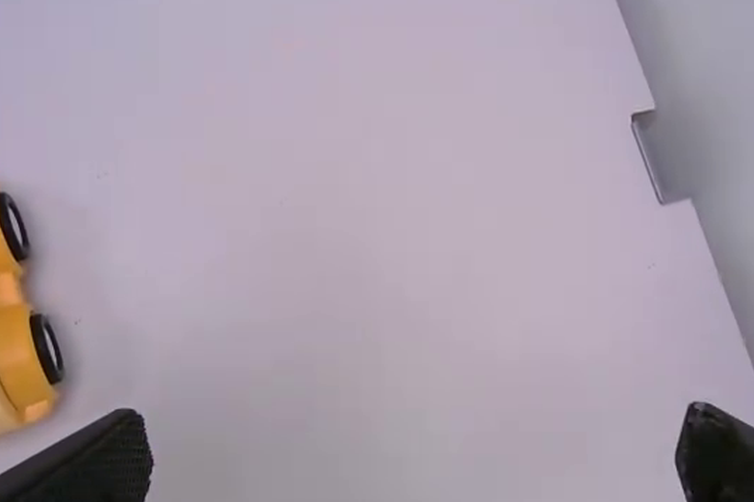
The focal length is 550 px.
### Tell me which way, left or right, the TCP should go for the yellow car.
left

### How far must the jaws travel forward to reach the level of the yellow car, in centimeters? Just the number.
7.7

